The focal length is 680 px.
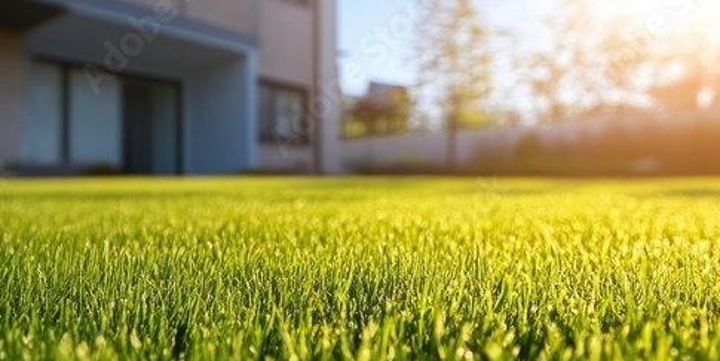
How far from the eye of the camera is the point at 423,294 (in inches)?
46.1

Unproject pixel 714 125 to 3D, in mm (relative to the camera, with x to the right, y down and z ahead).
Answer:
(7327, -1158, 15591)

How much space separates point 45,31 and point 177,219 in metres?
10.7

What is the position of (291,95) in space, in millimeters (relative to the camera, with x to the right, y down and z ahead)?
(-1826, -2197, 17464)

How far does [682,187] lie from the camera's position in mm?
7396

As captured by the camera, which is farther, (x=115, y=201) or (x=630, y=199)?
(x=630, y=199)

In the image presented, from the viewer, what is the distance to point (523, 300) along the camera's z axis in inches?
46.2

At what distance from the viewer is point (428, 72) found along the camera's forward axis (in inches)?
793

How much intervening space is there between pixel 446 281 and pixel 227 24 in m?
14.2

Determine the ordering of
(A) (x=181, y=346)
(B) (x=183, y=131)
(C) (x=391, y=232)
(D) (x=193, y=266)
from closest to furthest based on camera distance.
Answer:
(A) (x=181, y=346) → (D) (x=193, y=266) → (C) (x=391, y=232) → (B) (x=183, y=131)

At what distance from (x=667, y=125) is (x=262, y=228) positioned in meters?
15.7

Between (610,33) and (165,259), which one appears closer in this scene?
(165,259)

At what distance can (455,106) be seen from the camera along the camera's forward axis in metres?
19.8

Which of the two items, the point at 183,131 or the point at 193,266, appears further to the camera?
the point at 183,131

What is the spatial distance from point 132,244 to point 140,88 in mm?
14191

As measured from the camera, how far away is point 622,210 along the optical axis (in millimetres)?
3701

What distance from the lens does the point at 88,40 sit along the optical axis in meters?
12.5

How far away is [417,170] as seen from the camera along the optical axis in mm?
17849

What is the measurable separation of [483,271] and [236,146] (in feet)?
45.9

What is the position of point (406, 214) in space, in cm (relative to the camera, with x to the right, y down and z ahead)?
(20, 16, 317)

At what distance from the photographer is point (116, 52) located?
13.4 m

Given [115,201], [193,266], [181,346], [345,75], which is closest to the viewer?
[181,346]

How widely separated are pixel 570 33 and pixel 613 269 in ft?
77.9
